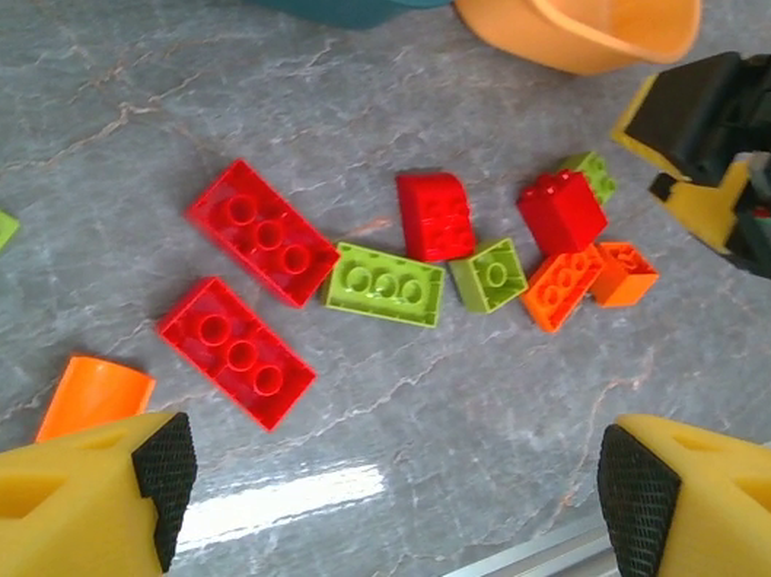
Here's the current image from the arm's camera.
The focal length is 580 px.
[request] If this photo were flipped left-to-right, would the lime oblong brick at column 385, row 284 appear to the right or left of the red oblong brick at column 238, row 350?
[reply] left
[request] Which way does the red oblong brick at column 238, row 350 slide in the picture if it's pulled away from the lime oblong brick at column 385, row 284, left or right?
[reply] left
